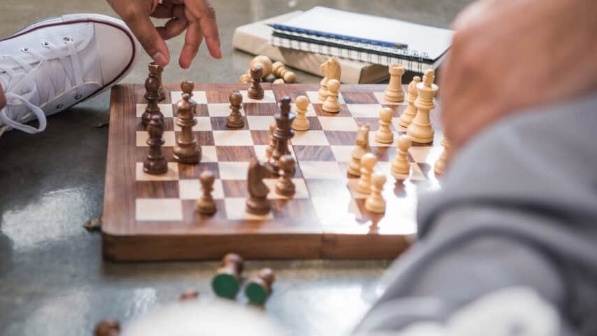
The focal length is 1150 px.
### Determine whether the spiral notebook or the chess piece at (281, 134) is closer to the camera.
It's the chess piece.

### The chess piece at (281, 134) — real length?
About 6.7 centimeters, I think.

### From the camera, how far is the white sneaker at (57, 67)?
111.8 centimeters from the camera.

